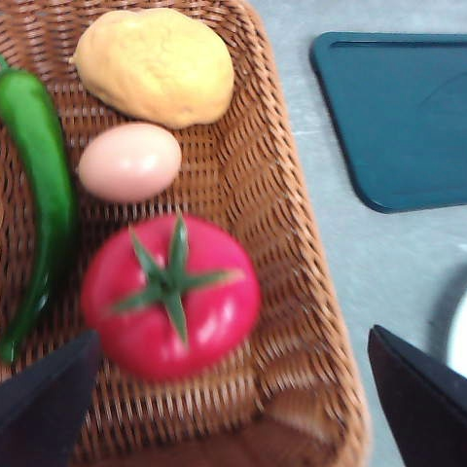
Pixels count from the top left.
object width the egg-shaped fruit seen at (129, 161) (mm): 57
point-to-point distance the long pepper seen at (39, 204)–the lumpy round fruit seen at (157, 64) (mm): 103
